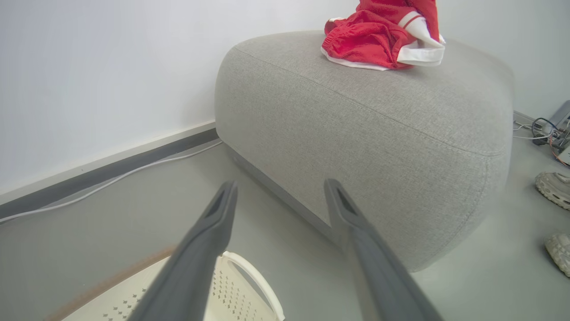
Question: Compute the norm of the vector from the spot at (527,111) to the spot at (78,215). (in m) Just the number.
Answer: 1.936

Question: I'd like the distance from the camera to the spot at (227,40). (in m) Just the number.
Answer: 0.608

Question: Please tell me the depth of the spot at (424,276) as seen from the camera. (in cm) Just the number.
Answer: 49.4

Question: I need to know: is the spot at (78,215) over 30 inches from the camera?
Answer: no

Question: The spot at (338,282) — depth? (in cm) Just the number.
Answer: 45.5

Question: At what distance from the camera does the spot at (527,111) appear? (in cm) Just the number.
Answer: 111.4

